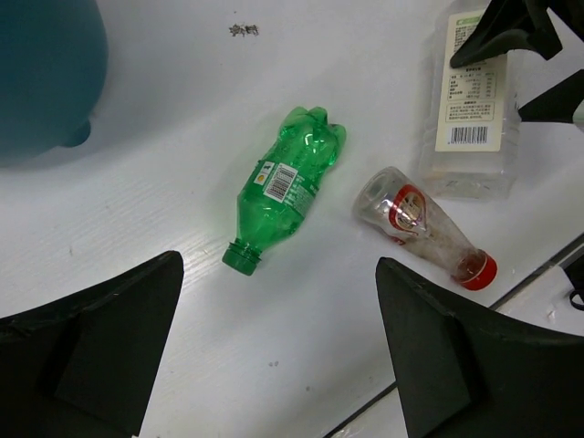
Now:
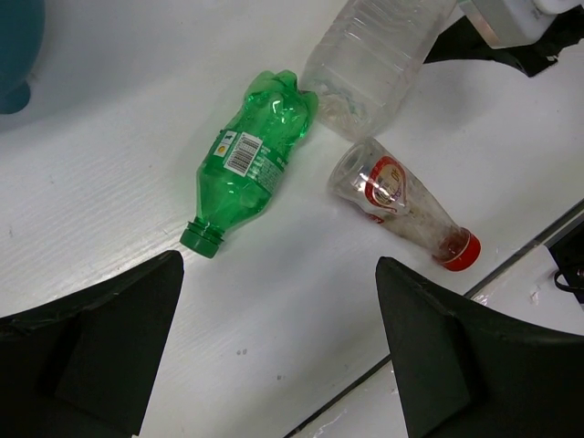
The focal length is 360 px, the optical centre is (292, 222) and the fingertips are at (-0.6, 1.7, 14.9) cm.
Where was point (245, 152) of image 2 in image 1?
[283, 180]
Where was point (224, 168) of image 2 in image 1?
[264, 195]
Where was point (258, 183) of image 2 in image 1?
[294, 209]
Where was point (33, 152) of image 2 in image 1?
[91, 180]
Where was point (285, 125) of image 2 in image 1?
[316, 155]
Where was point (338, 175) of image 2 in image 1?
[364, 201]
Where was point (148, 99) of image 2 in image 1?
[192, 132]
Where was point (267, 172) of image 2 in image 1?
[301, 199]
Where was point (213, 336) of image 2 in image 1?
[247, 348]
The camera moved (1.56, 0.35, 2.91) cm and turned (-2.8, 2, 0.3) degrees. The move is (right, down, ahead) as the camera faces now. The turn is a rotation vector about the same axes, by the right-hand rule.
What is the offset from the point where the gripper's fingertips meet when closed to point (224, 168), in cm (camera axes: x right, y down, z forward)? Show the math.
Match in image 1: (264, 195)
Lens distortion: small
Without the rotation = (264, 195) rotated by (2.8, -2, -0.3) degrees = (251, 177)
Parallax in x = 251 - 224 = 27 px
Pixels from centre = 251 - 292 = -41 px
Depth = (focal length * move right - pixels from centre * move ahead) / parallax = (360 * 1.56 - (-41) * 2.91) / 27 = (561.6 - (-119.31)) / 27 = 680.91 / 27 = 25.2 cm
Right of the camera = (x - centre x) * depth / focal length = (224 - 292) * 25.2 / 360 = -4.8 cm
Down from the camera = (y - centre y) * depth / focal length = (168 - 222) * 25.2 / 360 = -3.8 cm
From the fingertips = (right, down, depth) - fingertips = (-4.8, -3.8, 25.2) - (-0.6, 1.7, 14.9) = (-4.2, -5.5, 10.3) cm
Between the fingers? no
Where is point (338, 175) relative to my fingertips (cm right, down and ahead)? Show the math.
Match in image 1: (364, 201)
Lens distortion: small
Without the rotation = (364, 201) rotated by (2.8, -2, -0.3) degrees = (351, 183)
Parallax in x = 351 - 338 = 13 px
Pixels from centre = 351 - 292 = 59 px
Depth = (focal length * move right - pixels from centre * move ahead) / parallax = (360 * 1.56 - 59 * 2.91) / 13 = (561.6 - 171.69) / 13 = 389.91 / 13 = 30.0 cm
Right of the camera = (x - centre x) * depth / focal length = (338 - 292) * 30.0 / 360 = 3.8 cm
Down from the camera = (y - centre y) * depth / focal length = (175 - 222) * 30.0 / 360 = -3.9 cm
From the fingertips = (right, down, depth) - fingertips = (3.8, -3.9, 30.0) - (-0.6, 1.7, 14.9) = (4.4, -5.6, 15.1) cm
Between the fingers? no
